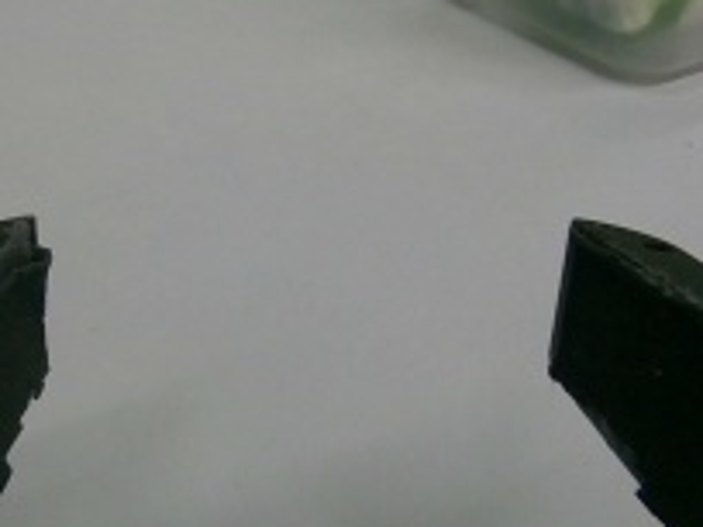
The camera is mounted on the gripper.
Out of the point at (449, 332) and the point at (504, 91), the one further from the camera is the point at (504, 91).
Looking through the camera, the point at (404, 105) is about 29.8 centimetres away.
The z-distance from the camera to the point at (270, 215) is 23.9 centimetres.
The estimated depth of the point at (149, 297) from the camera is 20.7 centimetres.
